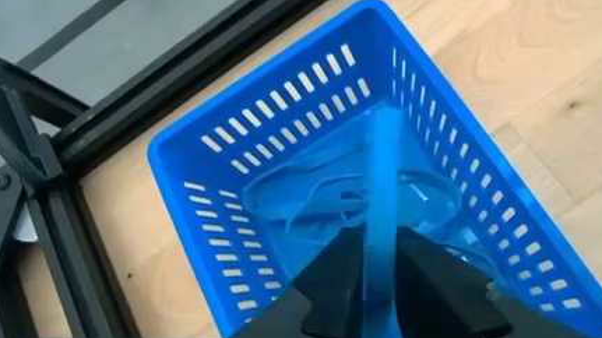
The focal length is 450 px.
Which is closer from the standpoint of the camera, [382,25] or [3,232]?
[382,25]

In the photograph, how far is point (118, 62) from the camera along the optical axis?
4.879ft

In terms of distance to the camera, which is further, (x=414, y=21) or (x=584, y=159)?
(x=414, y=21)

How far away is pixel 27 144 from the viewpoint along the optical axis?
251mm

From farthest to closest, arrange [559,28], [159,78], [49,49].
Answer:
[49,49], [159,78], [559,28]

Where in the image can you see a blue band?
[380, 186]

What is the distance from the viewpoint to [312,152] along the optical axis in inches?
8.85

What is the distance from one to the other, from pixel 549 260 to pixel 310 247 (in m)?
0.103

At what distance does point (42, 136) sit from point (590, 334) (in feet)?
0.892

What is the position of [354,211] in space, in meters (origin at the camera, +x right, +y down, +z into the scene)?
(0.025, 0.020, 0.211)

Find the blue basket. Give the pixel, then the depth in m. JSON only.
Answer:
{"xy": [204, 172], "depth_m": 0.207}

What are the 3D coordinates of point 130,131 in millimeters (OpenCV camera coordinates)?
(-94, -21, 259)

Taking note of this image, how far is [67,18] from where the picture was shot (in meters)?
1.620

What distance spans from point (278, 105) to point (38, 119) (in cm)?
18.6

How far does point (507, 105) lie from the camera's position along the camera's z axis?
0.671ft

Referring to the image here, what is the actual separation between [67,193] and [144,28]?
4.494ft

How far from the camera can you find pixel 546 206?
18.8 centimetres

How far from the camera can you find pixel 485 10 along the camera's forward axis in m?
0.220

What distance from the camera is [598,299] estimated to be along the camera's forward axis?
125 millimetres
